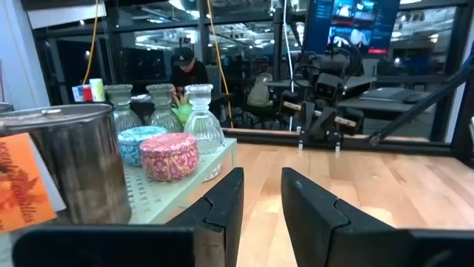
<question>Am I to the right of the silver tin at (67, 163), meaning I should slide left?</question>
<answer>yes</answer>
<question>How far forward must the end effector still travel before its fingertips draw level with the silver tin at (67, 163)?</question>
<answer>0.033 m</answer>
